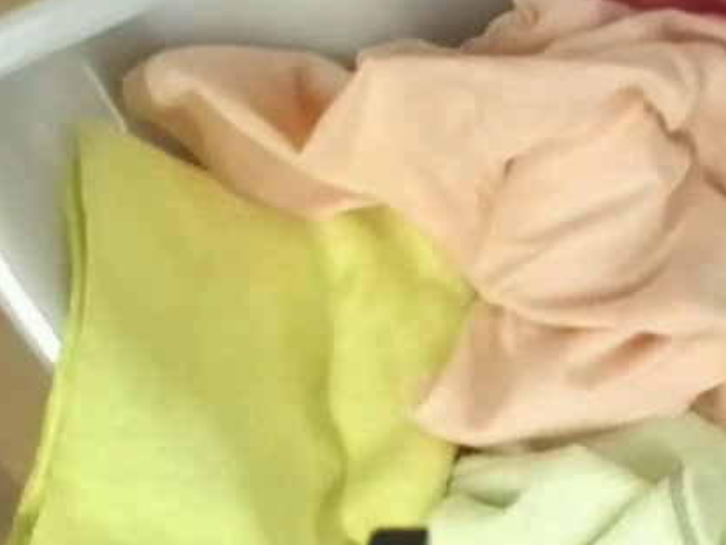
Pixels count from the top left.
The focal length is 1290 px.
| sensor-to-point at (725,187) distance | 16.7 inches |
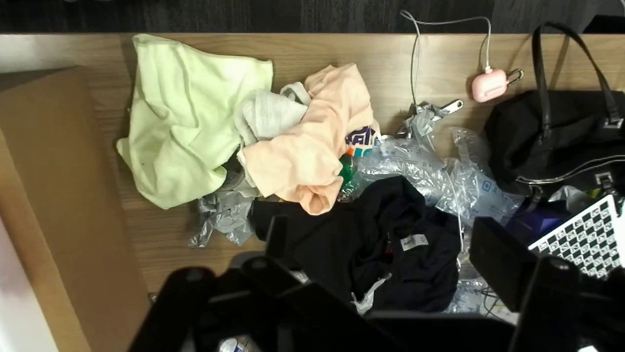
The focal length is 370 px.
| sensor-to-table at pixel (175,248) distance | 27.6 inches |
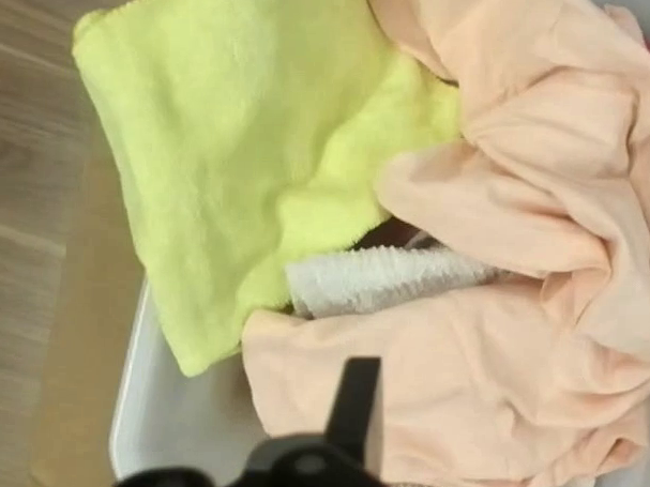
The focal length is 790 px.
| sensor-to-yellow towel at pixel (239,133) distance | 13.4 inches |
